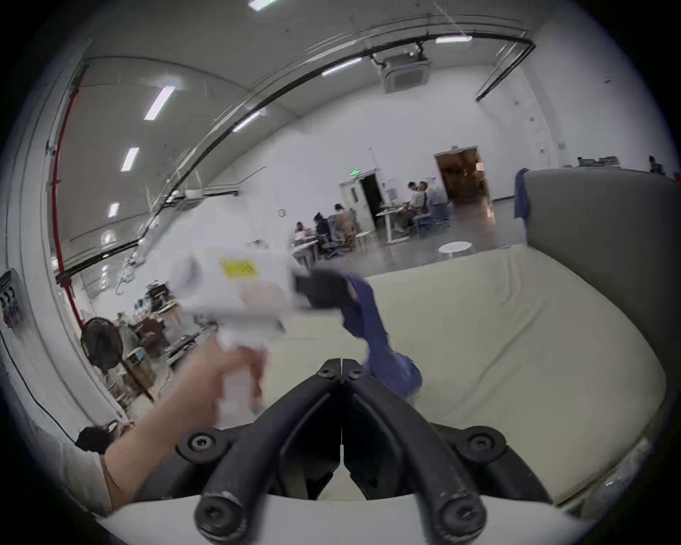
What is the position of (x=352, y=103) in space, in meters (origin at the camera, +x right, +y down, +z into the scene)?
(0.427, -6.060, 5.571)

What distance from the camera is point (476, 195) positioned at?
5725mm

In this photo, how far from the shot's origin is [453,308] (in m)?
0.83

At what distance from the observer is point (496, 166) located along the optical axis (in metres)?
4.96

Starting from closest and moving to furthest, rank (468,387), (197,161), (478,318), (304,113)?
1. (468,387)
2. (478,318)
3. (197,161)
4. (304,113)

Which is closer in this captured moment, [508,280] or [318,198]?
[508,280]

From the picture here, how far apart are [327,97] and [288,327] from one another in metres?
7.79

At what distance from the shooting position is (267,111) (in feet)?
14.54

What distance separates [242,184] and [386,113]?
682.6cm

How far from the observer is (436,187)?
6.02 meters

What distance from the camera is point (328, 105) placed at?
5.79 metres

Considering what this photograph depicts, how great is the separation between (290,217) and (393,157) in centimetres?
467.0

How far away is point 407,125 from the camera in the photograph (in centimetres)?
541.6

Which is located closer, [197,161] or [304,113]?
[197,161]

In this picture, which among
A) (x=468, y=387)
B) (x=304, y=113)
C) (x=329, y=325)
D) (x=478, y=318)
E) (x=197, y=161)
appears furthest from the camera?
(x=304, y=113)

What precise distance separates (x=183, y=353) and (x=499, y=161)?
911.4cm

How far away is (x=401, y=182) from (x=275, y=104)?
5000 mm

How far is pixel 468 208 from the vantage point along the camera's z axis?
18.763ft

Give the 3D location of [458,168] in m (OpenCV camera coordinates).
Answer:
(4.076, -3.608, 5.569)

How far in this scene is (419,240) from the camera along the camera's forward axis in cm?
424.0

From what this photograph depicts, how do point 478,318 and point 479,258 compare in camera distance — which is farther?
point 479,258

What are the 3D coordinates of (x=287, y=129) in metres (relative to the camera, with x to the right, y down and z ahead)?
(-2.140, -5.750, 6.587)

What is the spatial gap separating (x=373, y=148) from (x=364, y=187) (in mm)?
1465
